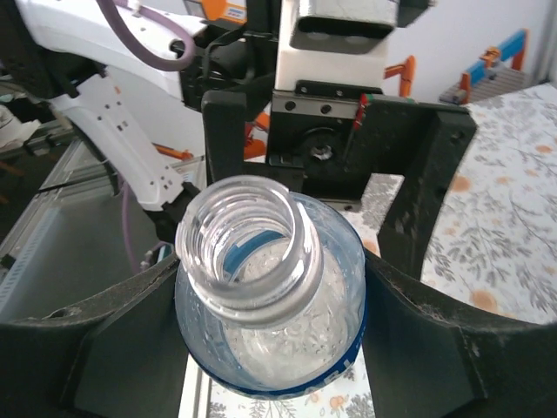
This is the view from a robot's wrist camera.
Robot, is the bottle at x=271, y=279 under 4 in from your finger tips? Yes.
